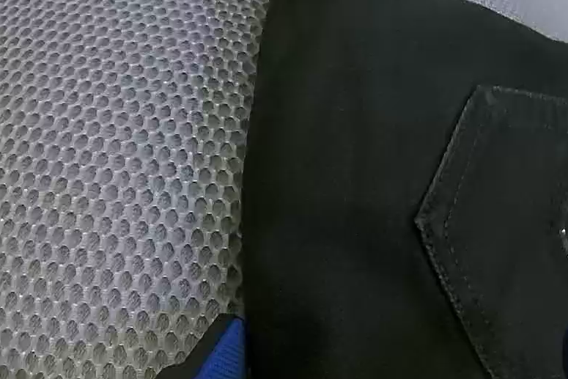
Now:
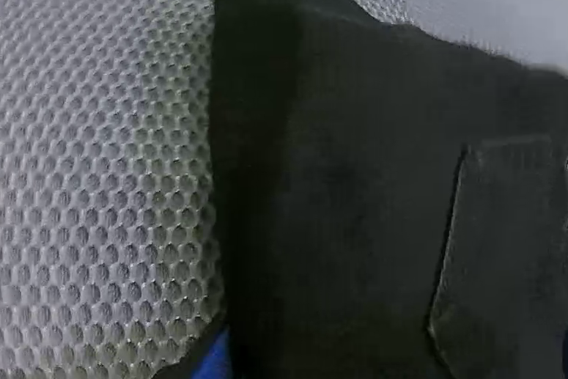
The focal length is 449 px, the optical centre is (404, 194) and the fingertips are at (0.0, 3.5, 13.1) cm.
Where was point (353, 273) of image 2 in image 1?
[349, 184]
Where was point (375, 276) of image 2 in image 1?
[370, 183]
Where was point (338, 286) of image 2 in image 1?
[332, 194]
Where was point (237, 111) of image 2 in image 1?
[277, 49]
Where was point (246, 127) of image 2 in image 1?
[282, 60]
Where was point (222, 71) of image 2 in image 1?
[268, 25]
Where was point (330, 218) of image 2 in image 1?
[337, 137]
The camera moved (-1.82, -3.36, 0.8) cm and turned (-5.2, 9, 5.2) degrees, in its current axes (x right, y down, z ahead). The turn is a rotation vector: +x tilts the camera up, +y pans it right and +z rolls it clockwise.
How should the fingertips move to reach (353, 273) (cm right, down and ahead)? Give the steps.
In image 1: (349, 184)
Lens distortion: small
Without the rotation = (349, 184) rotated by (5.2, -9, -5.2) degrees = (272, 151)
Disparity in y = 151 - 273 = -122 px
Pixels from centre = 151 - 194 = -43 px
Depth = (focal length × move down - pixels from centre × move ahead) / disparity = (449 × (-3.36) - (-43) × 0.8) / (-122) = (-1508.64 - (-34.4)) / (-122) = -1474.24 / (-122) = 12.1 cm
Right of the camera = (x - centre x) × depth / focal length = (353 - 404) × 12.1 / 449 = -1.4 cm
Down from the camera = (y - centre y) × depth / focal length = (273 - 194) × 12.1 / 449 = 2.1 cm
Offset = (right, down, depth) - fingertips = (-1.4, 2.1, 12.1) - (0.0, 3.5, 13.1) = (-1.4, -1.4, -1.0) cm
Is that point where the fingertips would close? maybe
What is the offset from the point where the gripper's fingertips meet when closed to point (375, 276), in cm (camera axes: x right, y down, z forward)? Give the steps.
In image 1: (370, 183)
Lens distortion: small
Without the rotation = (370, 183) rotated by (5.2, -9, -5.2) degrees = (294, 148)
Disparity in y = 148 - 276 = -128 px
Pixels from centre = 148 - 194 = -46 px
Depth = (focal length × move down - pixels from centre × move ahead) / disparity = (449 × (-3.36) - (-46) × 0.8) / (-128) = (-1508.64 - (-36.8)) / (-128) = -1471.84 / (-128) = 11.5 cm
Right of the camera = (x - centre x) × depth / focal length = (375 - 404) × 11.5 / 449 = -0.7 cm
Down from the camera = (y - centre y) × depth / focal length = (276 - 194) × 11.5 / 449 = 2.1 cm
Offset = (right, down, depth) - fingertips = (-0.7, 2.1, 11.5) - (0.0, 3.5, 13.1) = (-0.7, -1.4, -1.6) cm
Is that point where the fingertips would close? maybe
